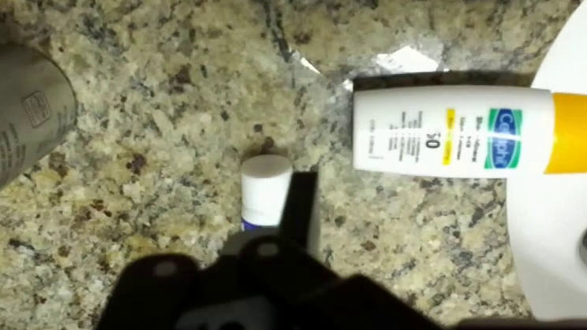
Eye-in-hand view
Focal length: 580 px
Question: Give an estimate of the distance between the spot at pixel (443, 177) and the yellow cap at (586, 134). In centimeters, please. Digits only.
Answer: 7.0

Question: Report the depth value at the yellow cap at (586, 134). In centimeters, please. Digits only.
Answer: 23.6

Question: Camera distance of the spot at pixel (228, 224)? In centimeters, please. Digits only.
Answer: 29.9

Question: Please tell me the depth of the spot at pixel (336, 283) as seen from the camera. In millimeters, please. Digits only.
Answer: 100

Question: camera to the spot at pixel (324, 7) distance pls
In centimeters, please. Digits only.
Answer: 25.0

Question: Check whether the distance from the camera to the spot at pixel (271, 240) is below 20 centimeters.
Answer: Yes.

